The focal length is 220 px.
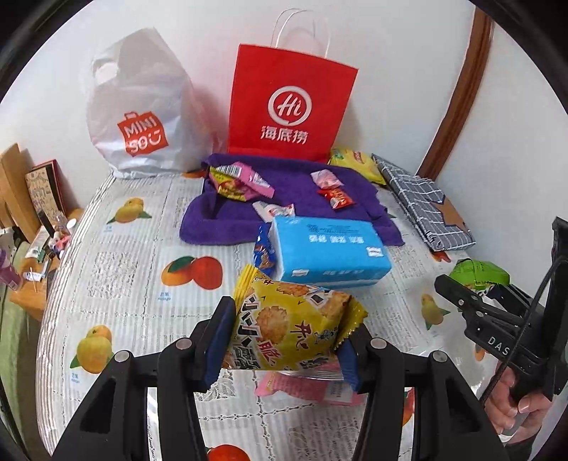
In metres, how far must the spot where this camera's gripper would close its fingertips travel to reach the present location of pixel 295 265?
0.11

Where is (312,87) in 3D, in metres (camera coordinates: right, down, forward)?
(0.063, -0.303, 0.333)

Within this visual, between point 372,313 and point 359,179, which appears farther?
point 359,179

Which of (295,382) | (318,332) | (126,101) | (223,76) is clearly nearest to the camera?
(318,332)

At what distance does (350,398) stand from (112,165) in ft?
1.80

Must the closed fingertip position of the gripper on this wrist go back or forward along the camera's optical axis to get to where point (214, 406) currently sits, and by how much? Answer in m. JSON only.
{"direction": "forward", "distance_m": 0.037}

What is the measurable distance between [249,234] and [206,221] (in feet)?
0.20

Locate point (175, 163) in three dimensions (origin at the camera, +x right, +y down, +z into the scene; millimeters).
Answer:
(-210, -166, 378)

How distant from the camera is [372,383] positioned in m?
0.06

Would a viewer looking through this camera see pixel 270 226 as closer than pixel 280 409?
No

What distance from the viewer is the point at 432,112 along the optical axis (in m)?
0.49

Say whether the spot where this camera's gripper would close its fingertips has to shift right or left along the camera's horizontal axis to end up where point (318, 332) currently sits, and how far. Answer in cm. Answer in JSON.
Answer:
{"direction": "right", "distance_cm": 1.8}

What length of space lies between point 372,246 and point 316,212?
14.4 cm

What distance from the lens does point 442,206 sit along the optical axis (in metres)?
0.53

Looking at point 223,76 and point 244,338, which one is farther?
point 223,76

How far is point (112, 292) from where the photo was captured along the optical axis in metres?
0.22

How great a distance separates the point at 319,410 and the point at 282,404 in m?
0.04

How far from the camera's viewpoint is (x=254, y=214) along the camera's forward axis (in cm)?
35.7

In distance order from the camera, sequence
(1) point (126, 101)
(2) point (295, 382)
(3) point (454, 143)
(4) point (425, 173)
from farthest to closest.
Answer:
(4) point (425, 173) > (3) point (454, 143) > (1) point (126, 101) > (2) point (295, 382)

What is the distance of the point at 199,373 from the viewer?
6.5 cm

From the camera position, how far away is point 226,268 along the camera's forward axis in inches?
11.20

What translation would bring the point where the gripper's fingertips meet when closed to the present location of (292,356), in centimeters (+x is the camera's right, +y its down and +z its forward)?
(0.6, 1.9, -3.4)

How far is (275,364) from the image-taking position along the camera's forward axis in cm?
9.9

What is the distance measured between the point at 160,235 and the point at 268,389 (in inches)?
10.16

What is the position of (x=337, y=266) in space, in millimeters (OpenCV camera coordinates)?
(68, 23, 250)

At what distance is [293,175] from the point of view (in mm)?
462

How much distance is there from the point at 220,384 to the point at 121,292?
0.17 metres
